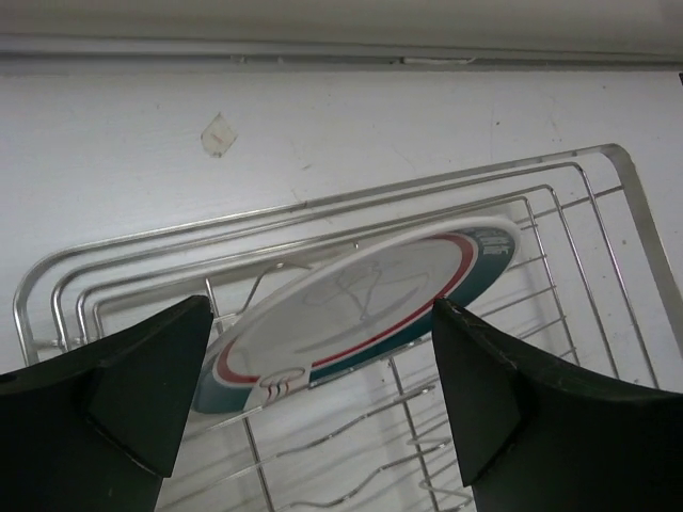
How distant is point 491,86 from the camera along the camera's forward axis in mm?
437

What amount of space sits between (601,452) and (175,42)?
0.345 metres

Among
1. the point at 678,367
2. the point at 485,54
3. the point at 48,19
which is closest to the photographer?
the point at 48,19

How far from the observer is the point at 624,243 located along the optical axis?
48.6 cm

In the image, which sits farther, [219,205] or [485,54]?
[485,54]

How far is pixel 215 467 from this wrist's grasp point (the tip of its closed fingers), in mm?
172

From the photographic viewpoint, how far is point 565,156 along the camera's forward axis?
1.538ft

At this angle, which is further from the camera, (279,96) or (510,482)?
(279,96)

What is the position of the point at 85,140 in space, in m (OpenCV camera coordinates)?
(-0.157, -0.076, 0.264)

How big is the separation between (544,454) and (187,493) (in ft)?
0.807

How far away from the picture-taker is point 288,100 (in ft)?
1.088

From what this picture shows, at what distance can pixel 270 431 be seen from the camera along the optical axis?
0.278m

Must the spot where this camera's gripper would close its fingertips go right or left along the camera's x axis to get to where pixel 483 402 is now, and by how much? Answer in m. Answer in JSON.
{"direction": "right", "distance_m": 0.040}

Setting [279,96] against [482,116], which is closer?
[279,96]

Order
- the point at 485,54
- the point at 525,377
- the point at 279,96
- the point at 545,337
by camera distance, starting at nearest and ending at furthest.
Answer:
the point at 525,377 → the point at 279,96 → the point at 545,337 → the point at 485,54

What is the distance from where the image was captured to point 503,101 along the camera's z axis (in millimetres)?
440

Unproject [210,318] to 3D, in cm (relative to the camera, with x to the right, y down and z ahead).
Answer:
(-4.4, 2.1, 15.0)

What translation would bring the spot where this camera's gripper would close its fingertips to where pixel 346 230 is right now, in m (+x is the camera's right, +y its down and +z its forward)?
(0.016, -0.040, 0.183)

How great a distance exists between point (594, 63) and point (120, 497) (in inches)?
26.02

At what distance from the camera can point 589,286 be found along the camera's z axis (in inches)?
17.51

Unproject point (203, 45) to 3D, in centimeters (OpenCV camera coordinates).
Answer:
(-9.8, -16.2, 31.2)

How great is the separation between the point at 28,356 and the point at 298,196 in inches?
7.77

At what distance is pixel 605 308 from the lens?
0.449m

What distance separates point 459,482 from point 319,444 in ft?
0.420

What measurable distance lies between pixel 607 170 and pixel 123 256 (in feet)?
1.739

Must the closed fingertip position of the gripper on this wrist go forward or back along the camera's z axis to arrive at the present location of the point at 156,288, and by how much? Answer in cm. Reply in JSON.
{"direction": "forward", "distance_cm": 11.6}

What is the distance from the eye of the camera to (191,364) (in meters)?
0.132
